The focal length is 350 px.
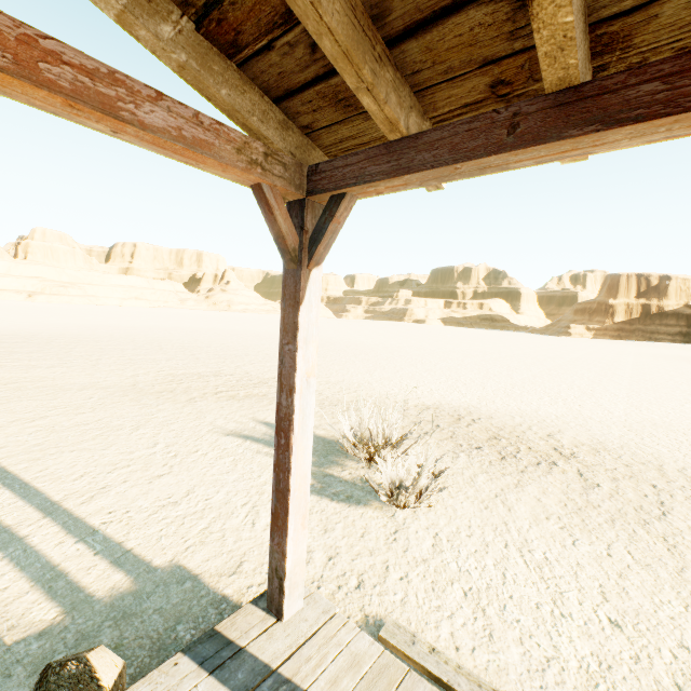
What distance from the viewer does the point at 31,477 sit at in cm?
452

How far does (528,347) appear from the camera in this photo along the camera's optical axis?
38.1 metres

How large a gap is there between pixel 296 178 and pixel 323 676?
2746 millimetres

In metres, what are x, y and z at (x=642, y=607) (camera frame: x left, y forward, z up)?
(-2.64, 3.07, -2.32)

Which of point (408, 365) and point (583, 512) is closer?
point (583, 512)

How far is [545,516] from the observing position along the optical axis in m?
4.42

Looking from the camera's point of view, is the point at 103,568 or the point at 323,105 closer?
the point at 323,105

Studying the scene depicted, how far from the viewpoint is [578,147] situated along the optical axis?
47.9 inches

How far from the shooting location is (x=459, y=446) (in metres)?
6.68

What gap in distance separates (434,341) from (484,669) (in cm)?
3521

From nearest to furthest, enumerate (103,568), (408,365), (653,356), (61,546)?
(103,568), (61,546), (408,365), (653,356)

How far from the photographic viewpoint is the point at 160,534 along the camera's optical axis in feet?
11.8

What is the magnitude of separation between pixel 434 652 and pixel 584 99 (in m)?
3.28

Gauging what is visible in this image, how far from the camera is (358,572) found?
3248 mm

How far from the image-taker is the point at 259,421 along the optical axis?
289 inches

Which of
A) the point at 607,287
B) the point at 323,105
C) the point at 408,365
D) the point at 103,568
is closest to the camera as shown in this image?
the point at 323,105

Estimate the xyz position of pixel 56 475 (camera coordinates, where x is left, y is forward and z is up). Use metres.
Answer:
(3.85, 4.61, -1.74)

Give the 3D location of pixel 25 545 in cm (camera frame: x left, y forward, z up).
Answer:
(306, 330, -191)

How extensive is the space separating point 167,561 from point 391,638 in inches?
83.1

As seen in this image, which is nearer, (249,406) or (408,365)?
(249,406)

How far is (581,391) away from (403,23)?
15379 mm

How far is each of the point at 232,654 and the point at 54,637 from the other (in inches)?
59.5

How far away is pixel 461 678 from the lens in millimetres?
2295
